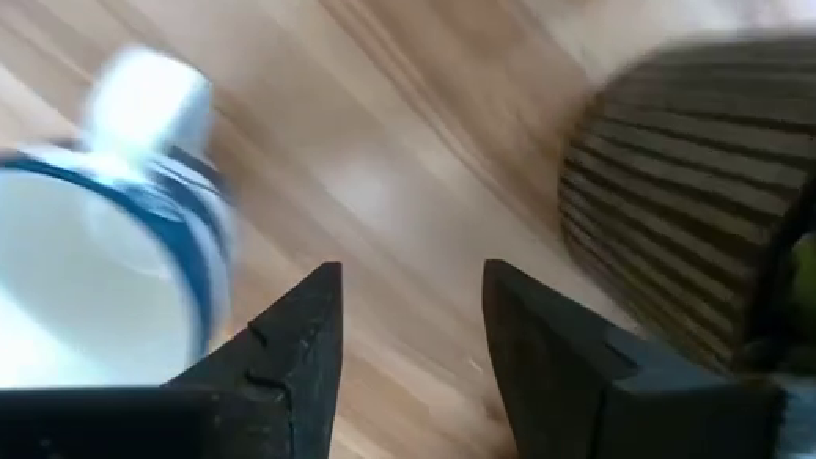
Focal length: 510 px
Aligning the TCP with the ribbed dark pot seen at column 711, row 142 requires a shift to the right.
For pointing at the ribbed dark pot, the required shift in the wrist image is up.
The along-axis distance from the fingertips to the ribbed dark pot works out to 5.0 centimetres.
